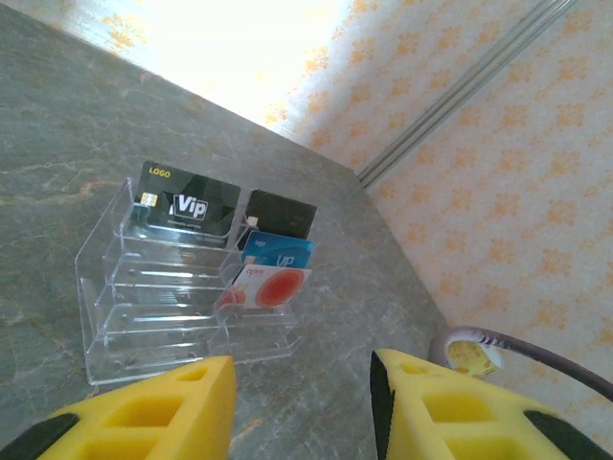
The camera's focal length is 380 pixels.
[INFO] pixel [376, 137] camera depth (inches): 35.3
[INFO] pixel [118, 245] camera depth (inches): 10.1
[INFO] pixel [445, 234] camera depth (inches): 32.7
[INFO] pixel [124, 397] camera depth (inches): 2.8
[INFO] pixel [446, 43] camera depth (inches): 29.3
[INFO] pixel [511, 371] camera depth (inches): 27.4
